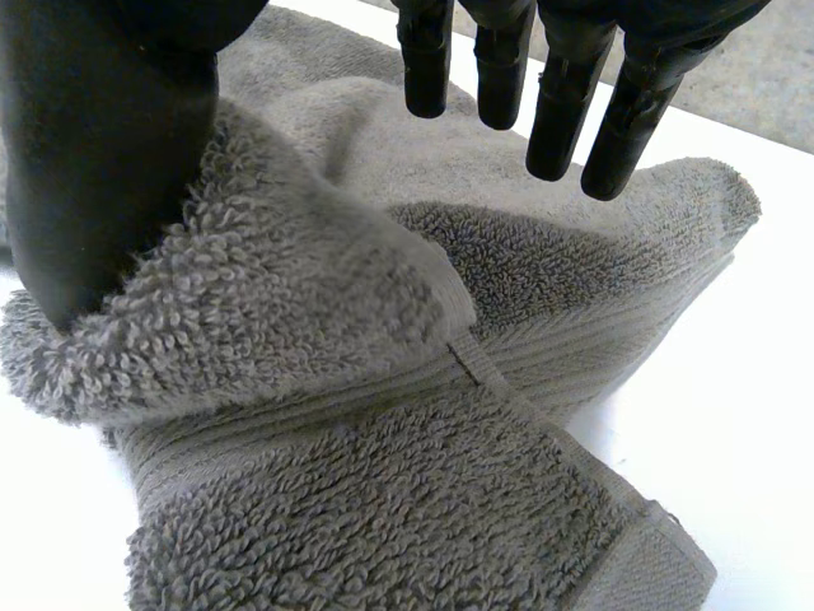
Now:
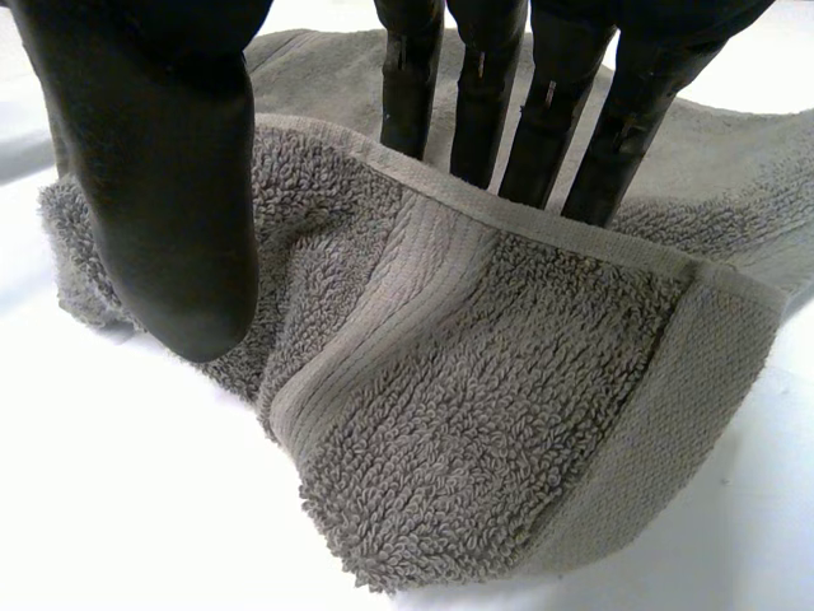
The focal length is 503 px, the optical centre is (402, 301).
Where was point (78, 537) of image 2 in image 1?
out of view
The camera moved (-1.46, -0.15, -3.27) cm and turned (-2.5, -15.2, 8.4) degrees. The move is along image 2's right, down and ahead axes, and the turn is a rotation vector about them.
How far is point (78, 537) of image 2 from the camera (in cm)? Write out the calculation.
Same point in image 1: out of view, so can't triangulate
Estimated depth ≈ 22.1 cm
